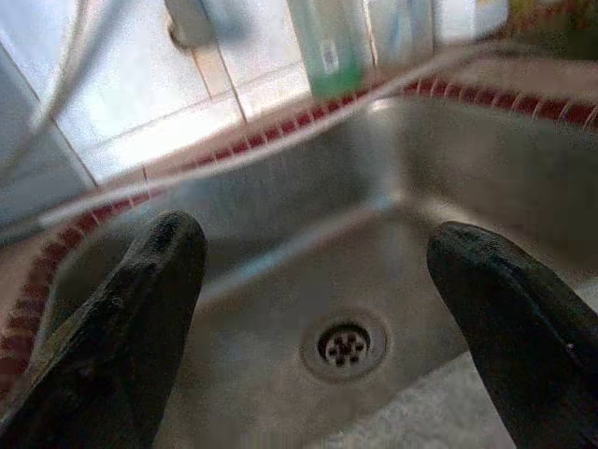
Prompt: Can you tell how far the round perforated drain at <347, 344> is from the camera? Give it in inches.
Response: 13.9 in

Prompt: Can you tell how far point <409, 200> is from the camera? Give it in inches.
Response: 17.6 in

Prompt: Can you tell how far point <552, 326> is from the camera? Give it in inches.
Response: 2.4 in

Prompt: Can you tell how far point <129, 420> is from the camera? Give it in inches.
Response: 2.4 in

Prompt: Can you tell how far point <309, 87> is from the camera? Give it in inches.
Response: 18.5 in

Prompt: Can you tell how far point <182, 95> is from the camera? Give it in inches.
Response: 16.5 in

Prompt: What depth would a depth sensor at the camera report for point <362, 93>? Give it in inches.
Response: 16.4 in

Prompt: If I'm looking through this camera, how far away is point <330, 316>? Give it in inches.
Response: 14.9 in

